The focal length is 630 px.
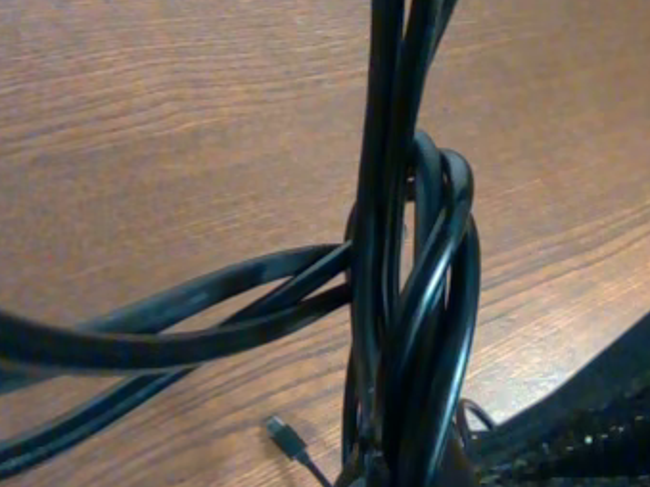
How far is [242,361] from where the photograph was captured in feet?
1.059

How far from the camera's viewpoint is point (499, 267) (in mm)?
387

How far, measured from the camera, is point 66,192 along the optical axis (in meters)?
0.328

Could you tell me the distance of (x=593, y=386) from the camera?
0.451 ft

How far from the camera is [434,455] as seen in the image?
7.9 centimetres

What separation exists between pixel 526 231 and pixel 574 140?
9.6 cm

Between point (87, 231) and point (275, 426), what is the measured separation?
0.435 ft

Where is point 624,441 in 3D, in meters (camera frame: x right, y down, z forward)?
(0.073, 0.049, 0.144)

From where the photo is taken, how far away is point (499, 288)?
0.382m

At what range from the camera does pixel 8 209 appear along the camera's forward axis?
31.7 centimetres

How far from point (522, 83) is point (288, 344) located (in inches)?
10.53

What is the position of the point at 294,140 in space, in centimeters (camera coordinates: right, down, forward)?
(-1.6, -6.1, 37.5)

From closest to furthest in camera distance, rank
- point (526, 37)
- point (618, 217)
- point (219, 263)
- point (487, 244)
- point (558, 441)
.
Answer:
1. point (558, 441)
2. point (219, 263)
3. point (487, 244)
4. point (618, 217)
5. point (526, 37)

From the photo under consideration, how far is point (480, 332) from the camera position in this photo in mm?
367

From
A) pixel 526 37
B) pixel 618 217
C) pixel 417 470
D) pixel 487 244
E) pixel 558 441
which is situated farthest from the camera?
pixel 526 37

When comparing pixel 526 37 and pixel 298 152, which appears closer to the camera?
pixel 298 152

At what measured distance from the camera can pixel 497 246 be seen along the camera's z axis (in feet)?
1.289

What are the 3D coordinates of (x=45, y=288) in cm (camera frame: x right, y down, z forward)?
(-12.7, 2.1, 31.0)

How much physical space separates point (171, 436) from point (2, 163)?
15.4 centimetres

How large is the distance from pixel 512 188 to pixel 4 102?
298mm

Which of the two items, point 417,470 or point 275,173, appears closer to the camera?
point 417,470

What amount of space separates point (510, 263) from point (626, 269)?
98 mm

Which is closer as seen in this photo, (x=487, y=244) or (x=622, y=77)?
(x=487, y=244)
